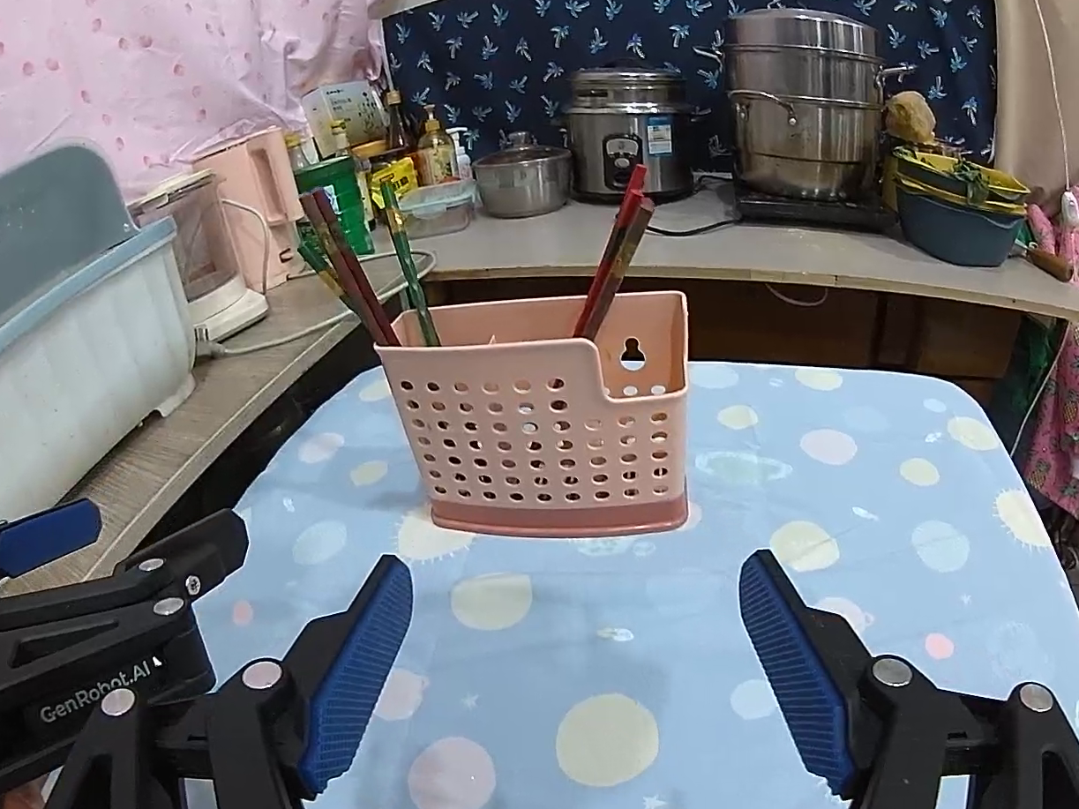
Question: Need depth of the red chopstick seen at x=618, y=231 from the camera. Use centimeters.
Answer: 27.0 centimeters

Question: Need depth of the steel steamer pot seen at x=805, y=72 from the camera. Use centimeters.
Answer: 65.6 centimeters

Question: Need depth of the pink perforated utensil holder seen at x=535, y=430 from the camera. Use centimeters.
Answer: 32.6 centimeters

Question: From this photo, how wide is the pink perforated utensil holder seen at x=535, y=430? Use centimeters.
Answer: 17.7 centimeters

